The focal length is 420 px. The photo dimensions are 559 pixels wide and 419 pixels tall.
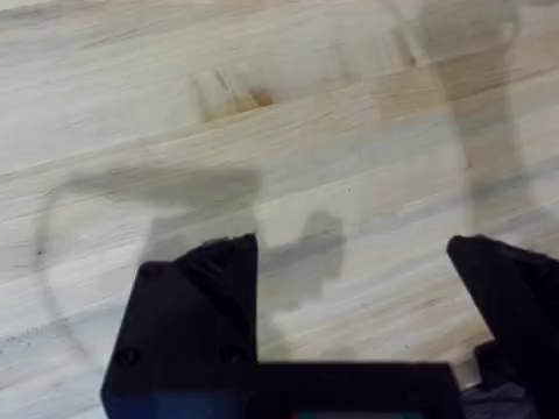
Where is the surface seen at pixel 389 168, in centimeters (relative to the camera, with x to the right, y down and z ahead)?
(11.7, -4.4, 45.8)

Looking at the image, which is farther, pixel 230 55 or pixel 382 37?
pixel 382 37

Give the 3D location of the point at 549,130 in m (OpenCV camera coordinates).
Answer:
(0.312, -0.091, 0.509)

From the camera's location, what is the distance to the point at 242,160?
0.42 meters

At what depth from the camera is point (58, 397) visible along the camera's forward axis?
0.38m

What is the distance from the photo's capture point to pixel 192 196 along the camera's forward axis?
405mm

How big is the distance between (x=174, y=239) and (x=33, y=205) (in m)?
0.13

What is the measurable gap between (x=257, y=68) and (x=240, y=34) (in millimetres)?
36

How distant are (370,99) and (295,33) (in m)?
0.10

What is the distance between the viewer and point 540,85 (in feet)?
1.66

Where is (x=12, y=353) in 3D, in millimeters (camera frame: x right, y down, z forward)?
(-239, 129, 366)

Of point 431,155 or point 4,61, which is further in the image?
point 431,155

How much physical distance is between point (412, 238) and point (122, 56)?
1.134 feet

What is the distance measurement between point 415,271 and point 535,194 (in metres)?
0.17

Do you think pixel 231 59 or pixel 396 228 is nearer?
pixel 231 59

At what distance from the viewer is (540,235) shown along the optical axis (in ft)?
1.67

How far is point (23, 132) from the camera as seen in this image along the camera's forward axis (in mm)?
366

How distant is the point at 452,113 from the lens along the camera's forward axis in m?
0.48

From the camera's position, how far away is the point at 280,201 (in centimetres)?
42.7

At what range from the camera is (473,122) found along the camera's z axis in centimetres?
48.3

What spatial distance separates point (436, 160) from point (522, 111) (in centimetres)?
12.4
